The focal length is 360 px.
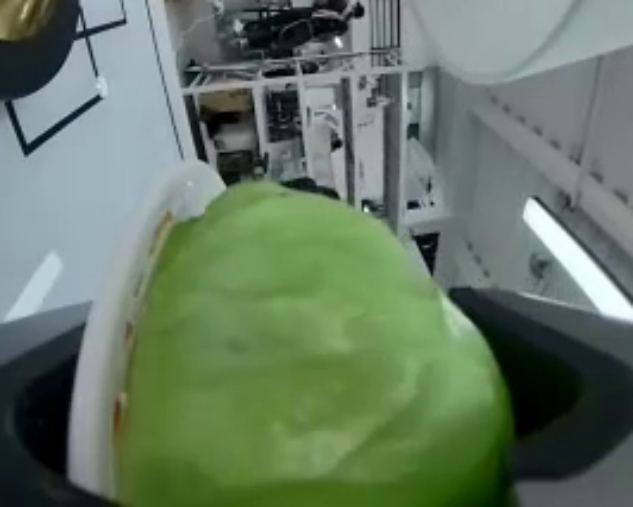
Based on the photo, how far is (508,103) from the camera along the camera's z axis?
289.5 centimetres

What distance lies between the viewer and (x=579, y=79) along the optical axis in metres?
1.975

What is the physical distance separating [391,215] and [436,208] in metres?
0.906

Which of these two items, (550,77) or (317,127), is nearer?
(550,77)

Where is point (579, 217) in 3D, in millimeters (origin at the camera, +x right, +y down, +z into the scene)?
(1917, -138, 2372)

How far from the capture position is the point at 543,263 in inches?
99.61

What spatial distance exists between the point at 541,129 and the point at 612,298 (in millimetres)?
1477

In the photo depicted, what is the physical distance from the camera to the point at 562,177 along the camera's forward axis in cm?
225.7

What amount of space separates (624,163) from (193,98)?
3167mm

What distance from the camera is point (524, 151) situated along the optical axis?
257.7 centimetres

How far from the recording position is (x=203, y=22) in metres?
2.537

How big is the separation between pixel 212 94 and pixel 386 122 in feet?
5.598

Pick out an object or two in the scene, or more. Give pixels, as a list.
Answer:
- vegetable [315,472]

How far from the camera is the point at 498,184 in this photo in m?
3.410

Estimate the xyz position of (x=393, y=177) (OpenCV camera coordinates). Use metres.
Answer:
(0.764, -0.716, 3.453)

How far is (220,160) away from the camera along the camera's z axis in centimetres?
296.5

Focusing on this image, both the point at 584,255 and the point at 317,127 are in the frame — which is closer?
the point at 584,255
